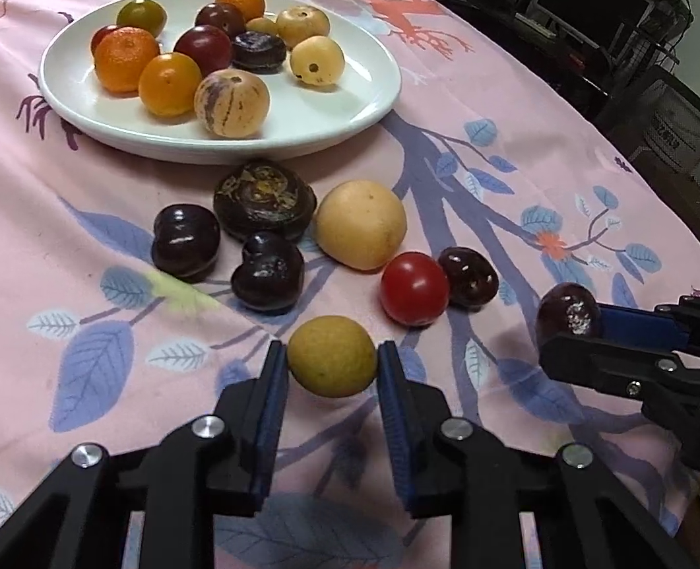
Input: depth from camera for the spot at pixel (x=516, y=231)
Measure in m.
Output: The camera is 0.245 m from the spot at pixel (x=516, y=231).
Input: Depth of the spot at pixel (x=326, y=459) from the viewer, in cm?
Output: 13.7 cm or so.
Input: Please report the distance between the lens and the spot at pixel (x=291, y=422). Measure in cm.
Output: Close to 14.1 cm.
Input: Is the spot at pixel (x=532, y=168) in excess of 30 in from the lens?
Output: no
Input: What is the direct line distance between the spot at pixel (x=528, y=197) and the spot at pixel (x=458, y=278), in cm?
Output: roughly 13.3 cm
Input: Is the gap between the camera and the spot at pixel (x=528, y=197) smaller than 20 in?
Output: yes
